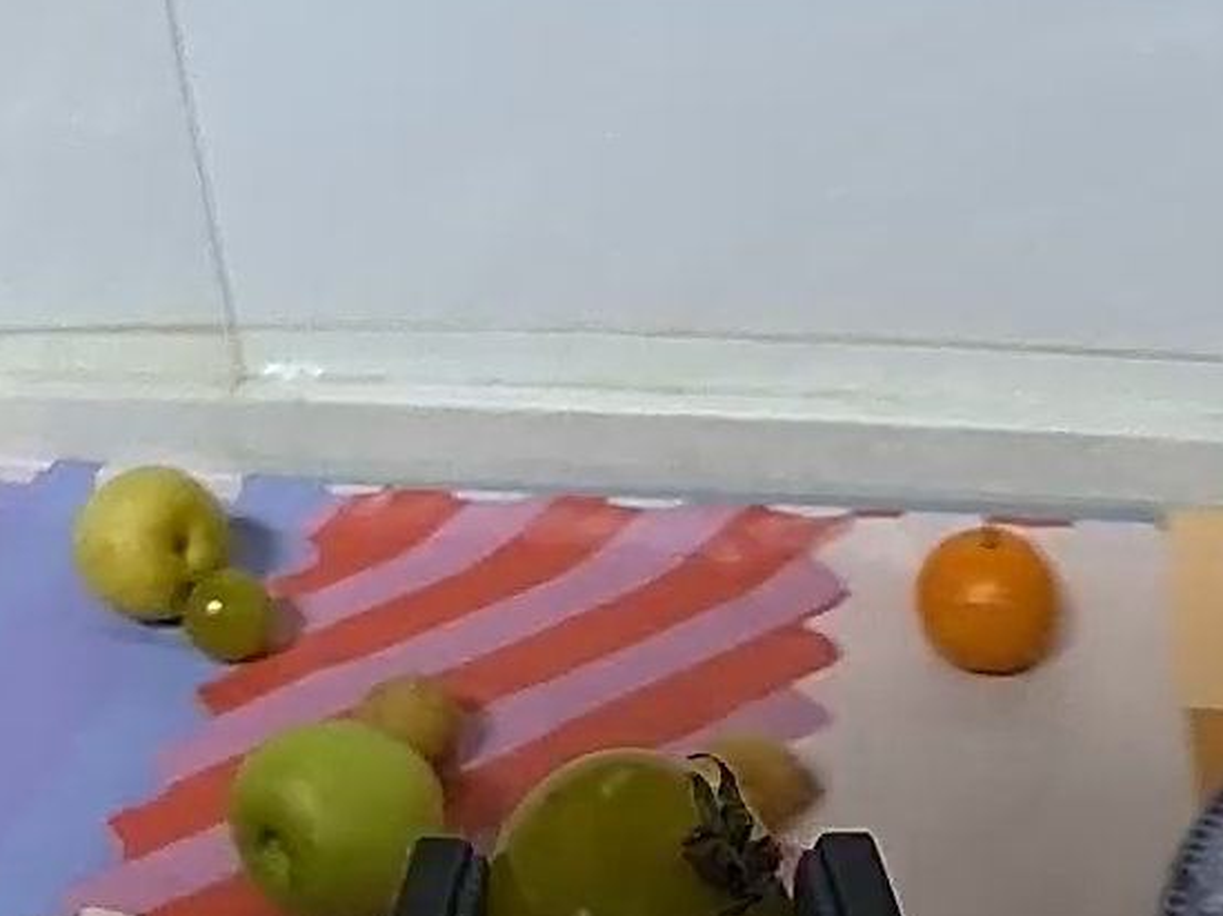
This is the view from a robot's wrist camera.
1. If this photo were rotated 90 degrees clockwise, would the lone orange at (990, 601) be below or above the green apple at (334, 823)?
(a) below (b) above
(a) below
2. Which sits closer to the frame's right border: the green apple at (334, 823) or the yellow-green apple at (150, 539)?
(a) the yellow-green apple (b) the green apple
(b) the green apple
3. To slide the lone orange at (990, 601) away from the centre of the photo, which side of it should I push, right or left?
(a) left (b) right
(a) left
